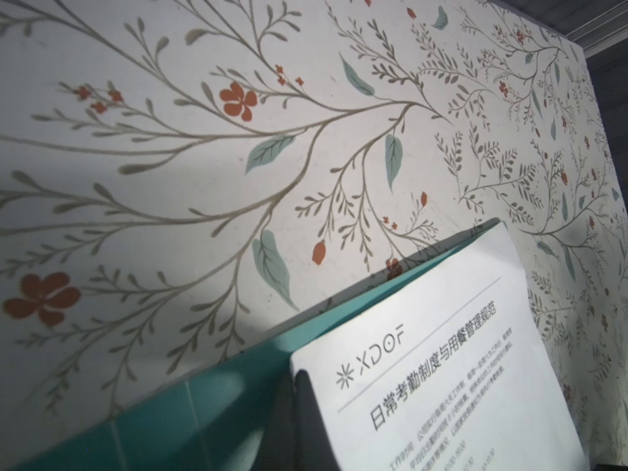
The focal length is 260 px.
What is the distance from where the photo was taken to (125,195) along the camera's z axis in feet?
0.26

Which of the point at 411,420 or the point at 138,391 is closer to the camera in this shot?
the point at 138,391

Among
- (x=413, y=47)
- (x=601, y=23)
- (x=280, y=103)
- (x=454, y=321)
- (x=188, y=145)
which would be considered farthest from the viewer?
(x=601, y=23)

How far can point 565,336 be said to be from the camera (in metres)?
0.25

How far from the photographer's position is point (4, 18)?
70 millimetres

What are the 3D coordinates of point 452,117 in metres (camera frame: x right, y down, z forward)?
(0.098, -0.079, 0.199)

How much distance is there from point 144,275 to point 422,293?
0.13 m

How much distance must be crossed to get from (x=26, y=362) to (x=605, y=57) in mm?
748

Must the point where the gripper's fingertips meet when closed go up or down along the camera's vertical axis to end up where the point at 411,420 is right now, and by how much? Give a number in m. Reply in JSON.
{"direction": "down", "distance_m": 0.032}

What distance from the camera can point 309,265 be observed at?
0.12 meters

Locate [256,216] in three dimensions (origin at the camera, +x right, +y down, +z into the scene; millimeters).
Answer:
(-23, -7, 105)

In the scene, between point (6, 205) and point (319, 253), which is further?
point (319, 253)

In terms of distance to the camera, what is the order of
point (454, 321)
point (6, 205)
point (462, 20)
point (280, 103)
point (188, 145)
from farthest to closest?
point (462, 20) → point (454, 321) → point (280, 103) → point (188, 145) → point (6, 205)

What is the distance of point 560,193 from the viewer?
294mm

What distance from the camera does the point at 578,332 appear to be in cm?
26.6

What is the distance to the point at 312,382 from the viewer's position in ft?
0.34

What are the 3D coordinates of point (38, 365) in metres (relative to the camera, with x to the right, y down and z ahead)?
(-0.073, 0.032, 0.064)

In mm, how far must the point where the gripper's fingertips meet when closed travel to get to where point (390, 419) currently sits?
59

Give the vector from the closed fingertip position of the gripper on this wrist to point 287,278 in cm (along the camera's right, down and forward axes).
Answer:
(-0.3, -3.5, 1.4)

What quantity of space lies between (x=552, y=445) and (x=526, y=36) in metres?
0.36

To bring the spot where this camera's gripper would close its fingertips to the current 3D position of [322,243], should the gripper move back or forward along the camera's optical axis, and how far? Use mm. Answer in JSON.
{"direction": "forward", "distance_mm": 27}

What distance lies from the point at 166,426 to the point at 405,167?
0.16 metres

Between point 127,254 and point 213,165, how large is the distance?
4.1 centimetres

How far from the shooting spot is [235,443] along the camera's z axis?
87mm

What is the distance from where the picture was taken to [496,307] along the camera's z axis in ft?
0.61

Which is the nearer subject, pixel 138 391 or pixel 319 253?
pixel 138 391

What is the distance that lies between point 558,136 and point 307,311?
366mm
